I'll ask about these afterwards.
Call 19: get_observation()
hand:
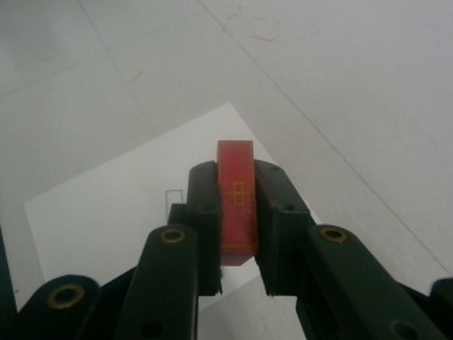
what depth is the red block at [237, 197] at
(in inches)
3.6 inches
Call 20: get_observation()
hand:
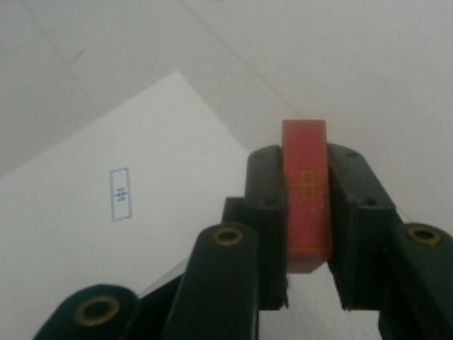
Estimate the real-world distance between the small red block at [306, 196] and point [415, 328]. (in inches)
1.5 inches
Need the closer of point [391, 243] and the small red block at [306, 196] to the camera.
point [391, 243]
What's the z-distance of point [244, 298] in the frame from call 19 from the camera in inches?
6.1 inches
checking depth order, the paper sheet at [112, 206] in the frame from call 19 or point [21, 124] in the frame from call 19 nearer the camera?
the paper sheet at [112, 206] in the frame from call 19
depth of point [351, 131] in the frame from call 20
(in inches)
7.9 inches
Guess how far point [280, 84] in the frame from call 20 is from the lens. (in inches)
8.8 inches
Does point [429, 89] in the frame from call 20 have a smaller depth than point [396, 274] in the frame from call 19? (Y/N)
N
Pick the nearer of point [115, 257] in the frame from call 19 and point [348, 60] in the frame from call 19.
point [115, 257] in the frame from call 19
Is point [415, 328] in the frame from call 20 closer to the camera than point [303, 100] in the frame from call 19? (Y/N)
Y
